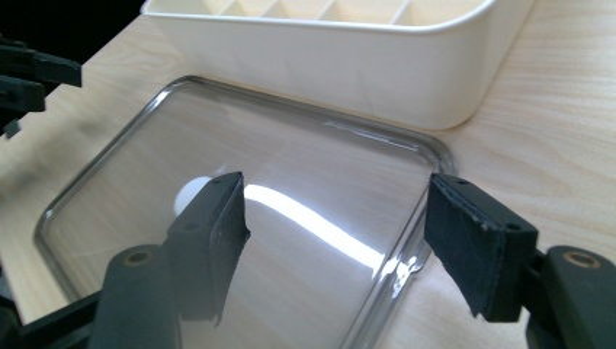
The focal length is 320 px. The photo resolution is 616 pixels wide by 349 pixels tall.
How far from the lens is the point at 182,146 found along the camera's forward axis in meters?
0.28

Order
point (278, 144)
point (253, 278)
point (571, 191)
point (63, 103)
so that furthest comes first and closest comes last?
point (63, 103) → point (278, 144) → point (253, 278) → point (571, 191)

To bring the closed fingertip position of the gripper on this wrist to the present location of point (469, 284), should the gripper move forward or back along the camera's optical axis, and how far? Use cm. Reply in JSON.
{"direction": "back", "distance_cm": 3.3}

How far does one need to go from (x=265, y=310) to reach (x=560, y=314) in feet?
0.46

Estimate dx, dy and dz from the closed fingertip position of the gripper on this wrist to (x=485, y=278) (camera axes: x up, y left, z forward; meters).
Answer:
(-0.016, -0.033, -0.039)

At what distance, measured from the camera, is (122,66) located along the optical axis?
16.65 inches

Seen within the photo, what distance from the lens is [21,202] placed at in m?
0.33

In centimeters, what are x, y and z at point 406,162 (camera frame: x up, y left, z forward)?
(0.8, -5.9, 18.8)

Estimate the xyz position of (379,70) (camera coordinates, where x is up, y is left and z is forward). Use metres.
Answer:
(0.056, -0.039, 0.168)

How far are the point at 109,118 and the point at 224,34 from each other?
214 millimetres

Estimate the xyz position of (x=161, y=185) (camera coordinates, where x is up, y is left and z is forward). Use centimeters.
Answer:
(-0.8, 11.8, 25.7)

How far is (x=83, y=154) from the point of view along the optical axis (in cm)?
33.3

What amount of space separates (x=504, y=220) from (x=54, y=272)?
0.31m

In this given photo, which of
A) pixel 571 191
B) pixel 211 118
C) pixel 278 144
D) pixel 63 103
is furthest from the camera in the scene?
pixel 63 103

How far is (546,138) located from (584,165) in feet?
0.07

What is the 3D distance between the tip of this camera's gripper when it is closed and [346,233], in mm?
70

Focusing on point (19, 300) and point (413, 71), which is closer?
point (413, 71)

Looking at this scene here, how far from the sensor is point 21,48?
0.949ft

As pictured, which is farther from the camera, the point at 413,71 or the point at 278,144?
the point at 278,144

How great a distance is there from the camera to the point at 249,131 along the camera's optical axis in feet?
0.83

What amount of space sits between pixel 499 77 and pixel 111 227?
30.3 cm

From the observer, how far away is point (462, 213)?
81 millimetres

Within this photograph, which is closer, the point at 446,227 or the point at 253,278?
the point at 446,227

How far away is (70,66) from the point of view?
0.30 metres

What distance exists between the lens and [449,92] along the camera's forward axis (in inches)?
6.42

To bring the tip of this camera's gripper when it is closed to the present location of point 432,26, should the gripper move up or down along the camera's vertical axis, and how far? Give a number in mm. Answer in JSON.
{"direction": "up", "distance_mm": 70}

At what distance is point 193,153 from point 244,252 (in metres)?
0.11
